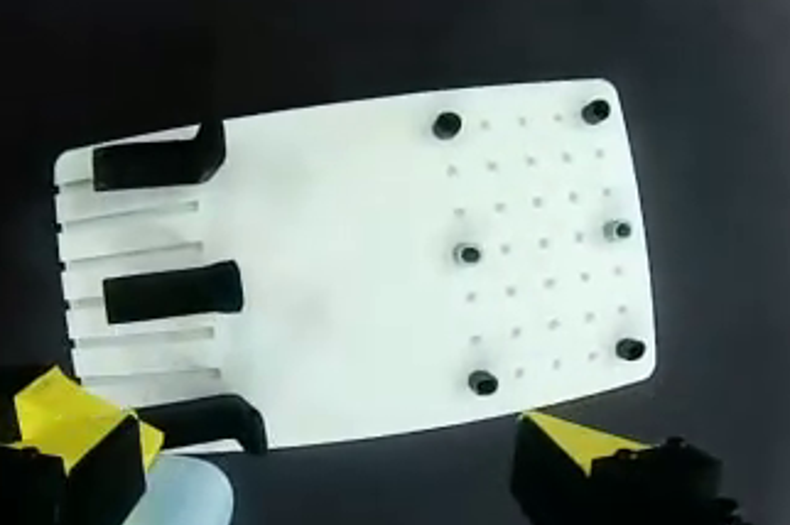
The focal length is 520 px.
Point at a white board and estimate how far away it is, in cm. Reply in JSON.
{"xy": [339, 207], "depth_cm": 23.8}
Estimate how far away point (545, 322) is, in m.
0.235
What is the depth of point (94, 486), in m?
0.077
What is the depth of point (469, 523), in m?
0.233
